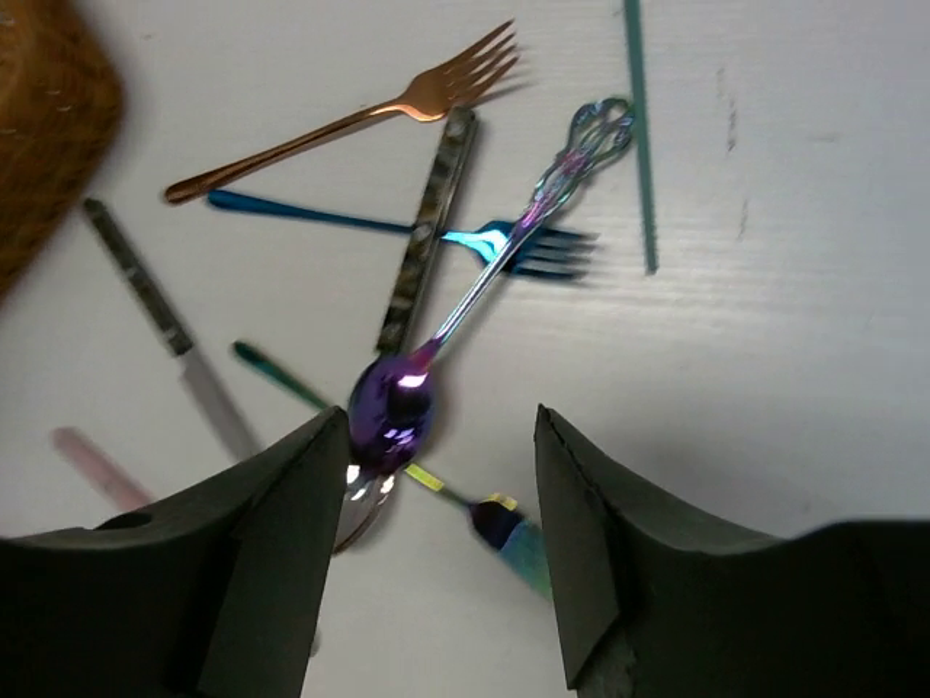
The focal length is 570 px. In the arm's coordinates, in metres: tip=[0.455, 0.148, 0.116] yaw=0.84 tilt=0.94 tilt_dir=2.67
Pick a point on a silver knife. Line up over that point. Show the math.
Silver knife: pixel (198, 377)
Where the gripper would land: (530, 399)
Offset right in the picture ≈ -0.184 m
Offset up in the picture ≈ 0.006 m
Picture right, in the arm's axes = (cos(yaw), sin(yaw)) = (cos(0.84), sin(0.84)) = (0.667, 0.745)
Picture up, in the arm's axes = (-sin(yaw), cos(yaw)) = (-0.745, 0.667)
Move = offset right × picture right + offset up × picture up = -0.184 × (0.667, 0.745) + 0.006 × (-0.745, 0.667) = (-0.127, -0.133) m
Target = tip + move = (0.455, 0.148) + (-0.127, -0.133) = (0.328, 0.015) m
Distance to move = √((-0.127)² + (-0.133)²) = 0.184 m
Lined up before the move (within 0.02 m)? 0.184 ≥ 0.02, so no
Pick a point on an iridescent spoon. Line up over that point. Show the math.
Iridescent spoon: pixel (393, 400)
Where the gripper would land: (530, 399)
Offset right in the picture ≈ -0.055 m
Offset up in the picture ≈ -0.001 m
Picture right, in the arm's axes = (cos(yaw), sin(yaw)) = (cos(0.84), sin(0.84)) = (0.667, 0.745)
Picture up, in the arm's axes = (-sin(yaw), cos(yaw)) = (-0.745, 0.667)
Move = offset right × picture right + offset up × picture up = -0.055 × (0.667, 0.745) + (-0.001) × (-0.745, 0.667) = (-0.036, -0.042) m
Target = tip + move = (0.455, 0.148) + (-0.036, -0.042) = (0.419, 0.106) m
Distance to move = √((-0.036)² + (-0.042)²) = 0.055 m
Lined up before the move (within 0.02 m)? 0.055 ≥ 0.02, so no
